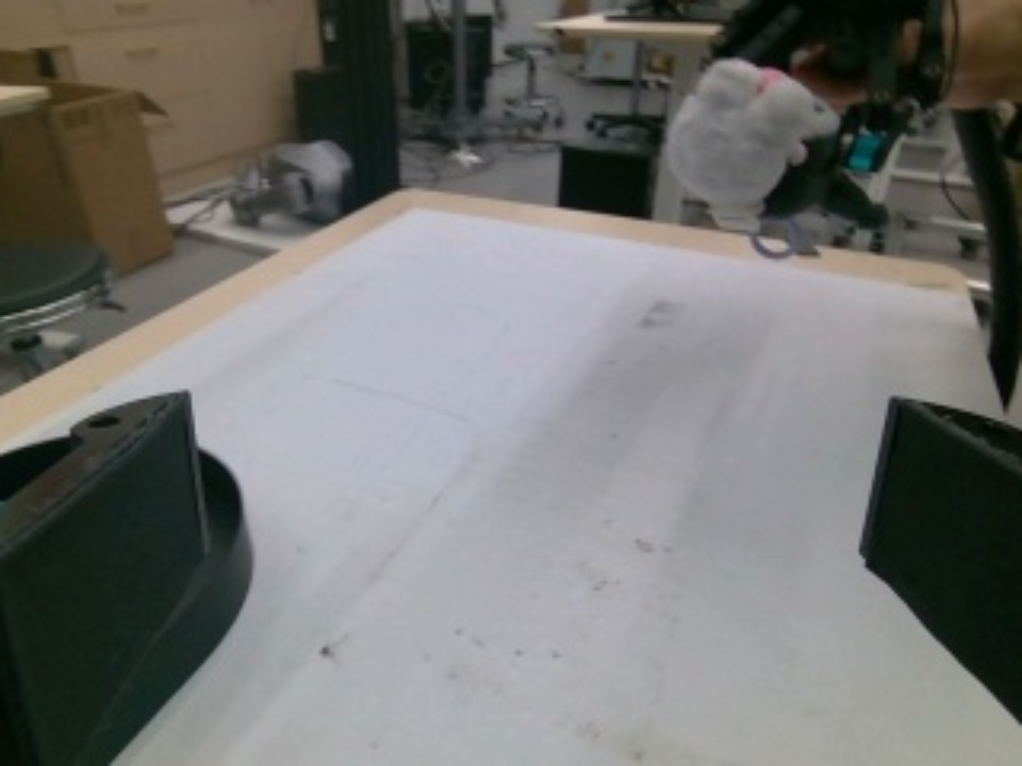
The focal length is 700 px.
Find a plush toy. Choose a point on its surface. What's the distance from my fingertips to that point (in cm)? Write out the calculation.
Where the fingertips would meet: at (522, 428), depth ≈ 11.4 cm
Plush toy: at (752, 142), depth ≈ 26.8 cm
Forward = object depth − fingertip depth = 26.8 − 11.4 = 15.4 cm
Right of the fingertips ≈ 10.2 cm
Down from the fingertips ≈ -10.1 cm
Distance = √(forward² + right² + down²) = √(15.4² + 10.2² + (-10.1)²) = 21.1 cm
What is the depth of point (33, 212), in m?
2.175
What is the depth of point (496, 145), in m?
3.670
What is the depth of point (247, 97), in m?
3.016
